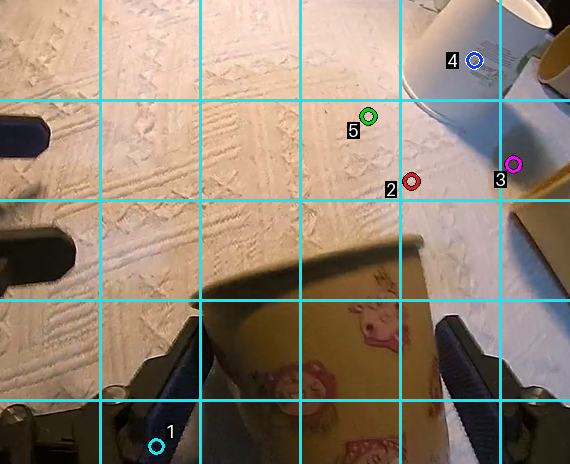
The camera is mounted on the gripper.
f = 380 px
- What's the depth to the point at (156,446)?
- Looks like 6.9 centimetres.
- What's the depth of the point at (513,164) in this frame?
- Estimated at 19.9 centimetres.
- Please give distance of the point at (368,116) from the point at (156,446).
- Roughly 18.0 centimetres in a straight line.
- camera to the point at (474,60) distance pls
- About 16.4 centimetres from the camera.
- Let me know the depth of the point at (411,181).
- The point at (411,181) sits about 17.9 centimetres away.
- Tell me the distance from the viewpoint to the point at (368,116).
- Maybe 19.2 centimetres.
